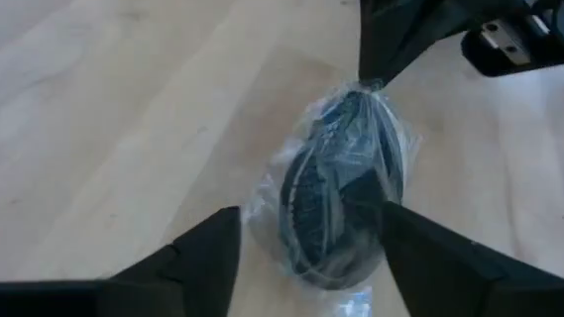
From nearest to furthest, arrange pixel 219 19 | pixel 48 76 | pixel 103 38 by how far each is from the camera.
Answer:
pixel 48 76 → pixel 103 38 → pixel 219 19

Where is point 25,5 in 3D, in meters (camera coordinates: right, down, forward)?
(-0.168, -0.100, 0.206)

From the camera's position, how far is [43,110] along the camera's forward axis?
168mm

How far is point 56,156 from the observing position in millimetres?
156

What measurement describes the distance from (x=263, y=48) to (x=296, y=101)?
5.3 centimetres

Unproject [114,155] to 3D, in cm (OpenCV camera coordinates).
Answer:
(-8.6, -0.2, 16.3)

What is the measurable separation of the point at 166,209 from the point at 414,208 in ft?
0.44

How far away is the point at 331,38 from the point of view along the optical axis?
10.10 inches

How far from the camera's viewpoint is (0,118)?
6.32 inches

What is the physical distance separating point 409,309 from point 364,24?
0.381 feet

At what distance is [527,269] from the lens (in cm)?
6.3

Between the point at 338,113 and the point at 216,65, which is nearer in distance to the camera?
the point at 338,113

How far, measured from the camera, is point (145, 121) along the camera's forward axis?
0.18 meters

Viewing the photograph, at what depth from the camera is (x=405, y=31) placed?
0.14m

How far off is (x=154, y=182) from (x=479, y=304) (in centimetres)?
14.2

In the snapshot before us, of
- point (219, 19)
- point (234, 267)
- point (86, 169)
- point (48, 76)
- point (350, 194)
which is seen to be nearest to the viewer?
point (234, 267)

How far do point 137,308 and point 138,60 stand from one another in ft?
0.63

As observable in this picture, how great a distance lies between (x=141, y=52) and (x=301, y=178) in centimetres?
15.3

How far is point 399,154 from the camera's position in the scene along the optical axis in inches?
5.05

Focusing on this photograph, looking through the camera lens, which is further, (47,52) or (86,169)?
(47,52)

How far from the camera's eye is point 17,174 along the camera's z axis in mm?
147

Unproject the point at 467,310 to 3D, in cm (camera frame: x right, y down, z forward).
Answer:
(3.8, 3.1, 6.5)

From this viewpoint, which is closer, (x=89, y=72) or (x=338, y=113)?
(x=338, y=113)
